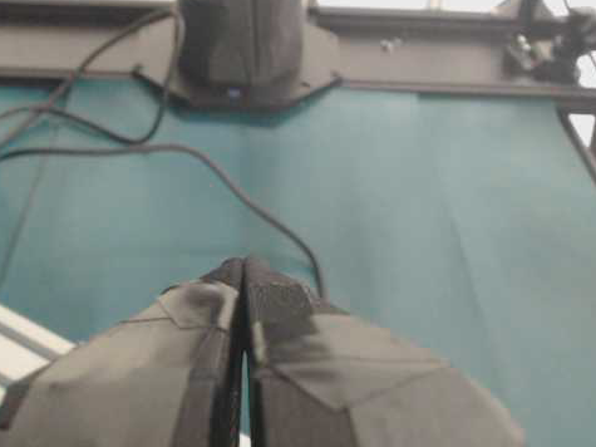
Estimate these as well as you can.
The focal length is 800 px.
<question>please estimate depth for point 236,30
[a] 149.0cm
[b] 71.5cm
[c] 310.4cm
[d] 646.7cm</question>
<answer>b</answer>
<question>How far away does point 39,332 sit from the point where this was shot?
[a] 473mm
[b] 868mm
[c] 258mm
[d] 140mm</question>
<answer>a</answer>
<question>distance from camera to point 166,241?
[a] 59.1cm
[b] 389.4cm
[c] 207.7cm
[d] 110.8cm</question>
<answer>a</answer>
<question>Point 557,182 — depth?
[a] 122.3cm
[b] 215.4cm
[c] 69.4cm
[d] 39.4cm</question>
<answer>c</answer>
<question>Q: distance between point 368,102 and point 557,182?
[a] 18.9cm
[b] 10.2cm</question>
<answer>a</answer>
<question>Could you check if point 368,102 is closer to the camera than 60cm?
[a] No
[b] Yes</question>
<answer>a</answer>
